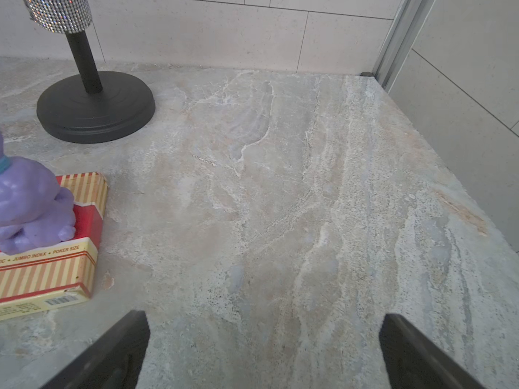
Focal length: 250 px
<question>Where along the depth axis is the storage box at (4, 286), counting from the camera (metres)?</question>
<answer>0.148 meters</answer>
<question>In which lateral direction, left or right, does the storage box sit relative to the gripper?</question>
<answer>Left</answer>
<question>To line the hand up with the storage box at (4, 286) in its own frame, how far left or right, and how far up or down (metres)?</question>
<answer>Left by 0.159 meters and down by 0.033 meters</answer>
